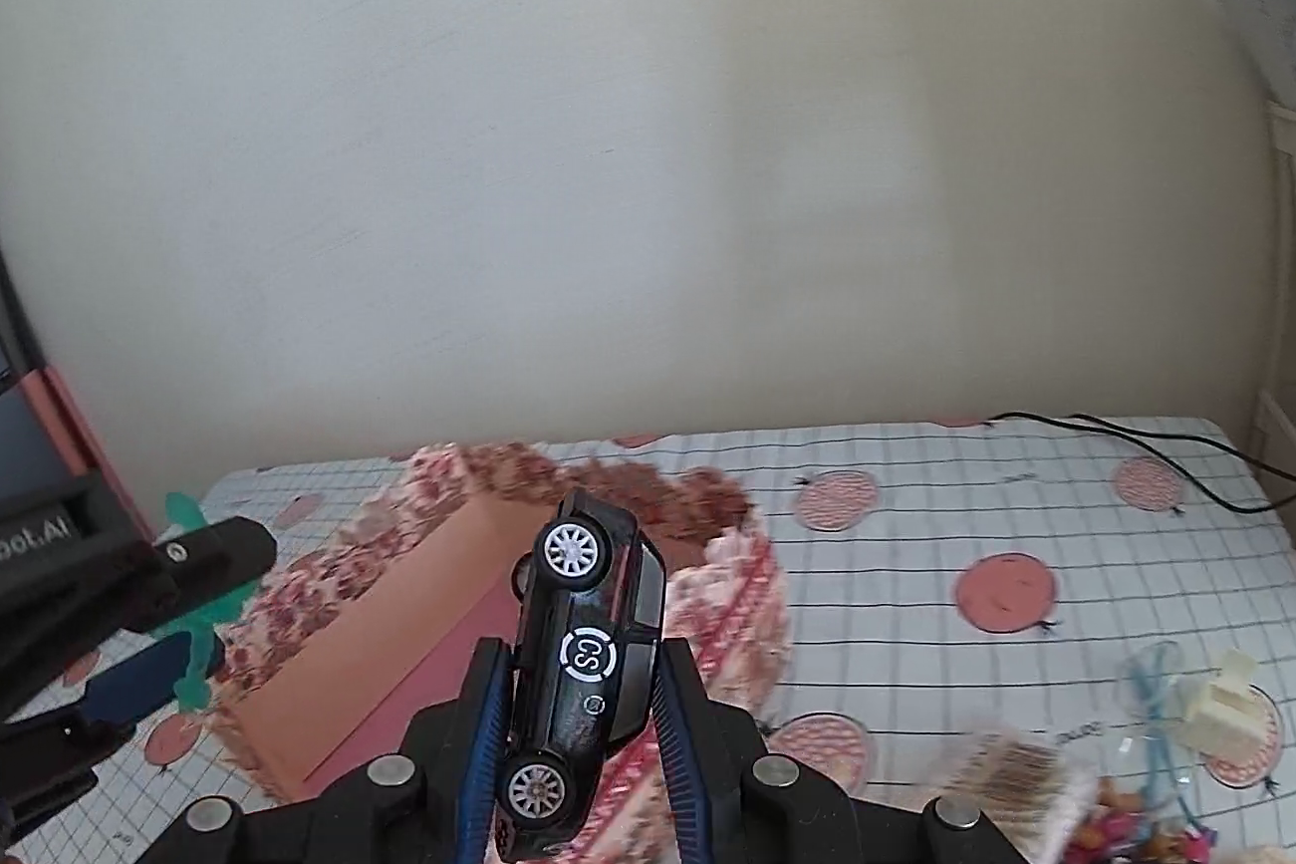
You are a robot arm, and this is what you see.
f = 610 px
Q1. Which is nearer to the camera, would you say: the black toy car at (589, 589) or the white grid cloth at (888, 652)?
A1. black toy car

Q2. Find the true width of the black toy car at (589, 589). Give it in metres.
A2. 0.025

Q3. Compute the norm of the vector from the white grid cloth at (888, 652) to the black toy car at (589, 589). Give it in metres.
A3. 0.265

